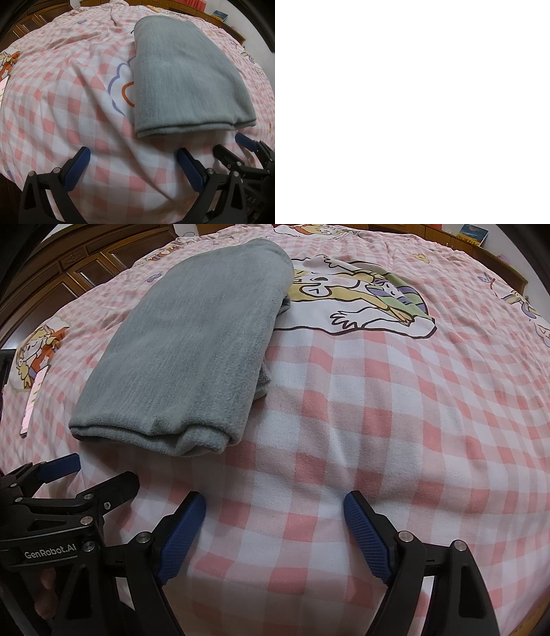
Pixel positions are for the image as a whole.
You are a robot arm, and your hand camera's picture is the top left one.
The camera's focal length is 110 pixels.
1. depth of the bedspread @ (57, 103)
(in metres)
0.096 m.
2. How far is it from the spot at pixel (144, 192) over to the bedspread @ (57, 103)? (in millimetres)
131 mm.
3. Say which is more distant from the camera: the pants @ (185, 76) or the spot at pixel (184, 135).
The spot at pixel (184, 135).
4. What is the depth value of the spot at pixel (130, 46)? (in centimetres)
16.0 cm.
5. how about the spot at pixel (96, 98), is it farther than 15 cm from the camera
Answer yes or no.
No.
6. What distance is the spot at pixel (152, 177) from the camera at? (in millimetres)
81 mm.
